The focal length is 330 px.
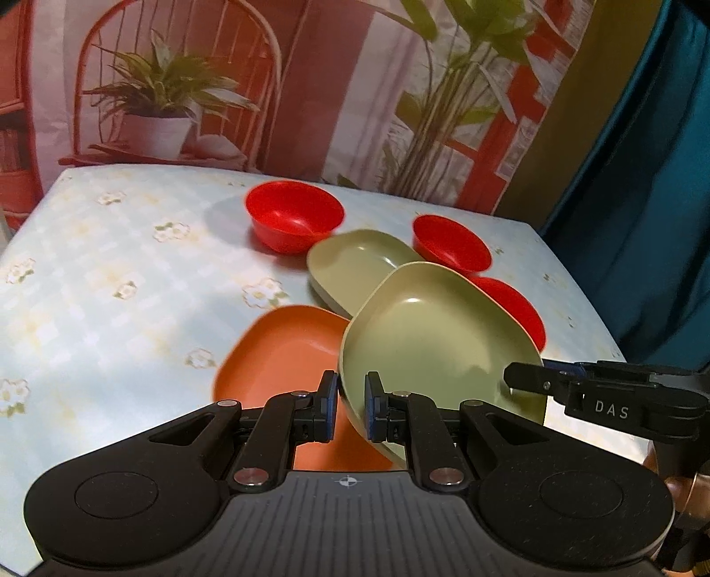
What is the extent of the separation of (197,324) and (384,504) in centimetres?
27.4

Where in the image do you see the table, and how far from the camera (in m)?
[111, 275], 0.285 m

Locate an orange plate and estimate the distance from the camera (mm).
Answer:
(289, 355), 281 mm

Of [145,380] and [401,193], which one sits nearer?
[145,380]

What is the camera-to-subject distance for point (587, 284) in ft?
1.86

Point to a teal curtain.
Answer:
[644, 200]

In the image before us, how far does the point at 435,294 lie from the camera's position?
23.4cm

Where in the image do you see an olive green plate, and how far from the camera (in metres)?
(437, 342), 0.219 metres

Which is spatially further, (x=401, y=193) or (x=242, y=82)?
(x=401, y=193)

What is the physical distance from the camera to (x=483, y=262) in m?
0.42

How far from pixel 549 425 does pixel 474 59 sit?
0.58 meters

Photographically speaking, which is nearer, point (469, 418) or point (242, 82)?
point (469, 418)

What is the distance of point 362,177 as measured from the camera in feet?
2.04

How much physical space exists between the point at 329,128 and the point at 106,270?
436 mm

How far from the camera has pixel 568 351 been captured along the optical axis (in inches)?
16.05

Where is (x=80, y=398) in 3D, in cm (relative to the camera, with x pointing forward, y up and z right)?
(19.6, -8.0, -21.8)

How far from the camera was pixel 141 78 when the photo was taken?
0.40 m

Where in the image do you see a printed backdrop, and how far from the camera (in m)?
(311, 89), 0.480 m

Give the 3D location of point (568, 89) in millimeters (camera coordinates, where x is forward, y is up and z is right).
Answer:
(494, 457, 478)

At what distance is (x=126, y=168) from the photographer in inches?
16.83

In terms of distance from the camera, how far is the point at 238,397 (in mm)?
237

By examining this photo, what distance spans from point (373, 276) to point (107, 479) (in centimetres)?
36.0
